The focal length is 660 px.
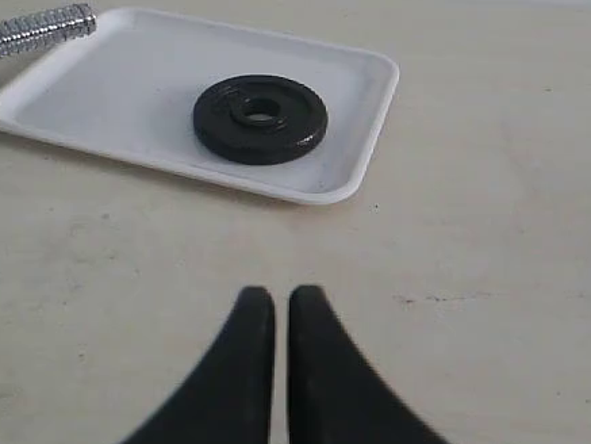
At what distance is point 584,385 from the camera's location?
31.9 centimetres

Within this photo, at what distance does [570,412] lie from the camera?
30.8 cm

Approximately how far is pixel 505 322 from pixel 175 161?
21.9 centimetres

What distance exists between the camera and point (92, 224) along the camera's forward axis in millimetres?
382

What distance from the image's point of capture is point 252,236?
38.0cm

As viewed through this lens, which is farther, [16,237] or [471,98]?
[471,98]

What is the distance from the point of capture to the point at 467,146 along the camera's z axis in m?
0.46

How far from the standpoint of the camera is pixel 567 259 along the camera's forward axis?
1.245ft

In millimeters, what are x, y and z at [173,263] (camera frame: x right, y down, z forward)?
(-65, 22, 362)

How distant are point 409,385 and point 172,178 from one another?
192 mm

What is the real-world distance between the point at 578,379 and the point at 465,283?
69 mm

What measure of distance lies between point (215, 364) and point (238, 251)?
281 millimetres

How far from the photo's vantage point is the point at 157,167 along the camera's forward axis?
16.25 inches

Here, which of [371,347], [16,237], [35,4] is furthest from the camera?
[35,4]

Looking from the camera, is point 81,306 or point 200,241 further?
point 200,241

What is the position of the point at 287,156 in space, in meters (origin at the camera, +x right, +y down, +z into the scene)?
(-0.005, -0.042, 0.426)

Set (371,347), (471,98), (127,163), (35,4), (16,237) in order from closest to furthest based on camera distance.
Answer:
(371,347)
(16,237)
(127,163)
(471,98)
(35,4)

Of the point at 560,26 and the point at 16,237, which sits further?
the point at 560,26

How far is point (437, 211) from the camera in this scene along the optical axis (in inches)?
15.92

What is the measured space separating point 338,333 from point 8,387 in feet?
0.82

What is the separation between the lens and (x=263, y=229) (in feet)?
1.26

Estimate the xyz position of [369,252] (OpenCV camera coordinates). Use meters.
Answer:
(0.041, 0.017, 0.375)

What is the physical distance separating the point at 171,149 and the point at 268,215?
0.296 ft
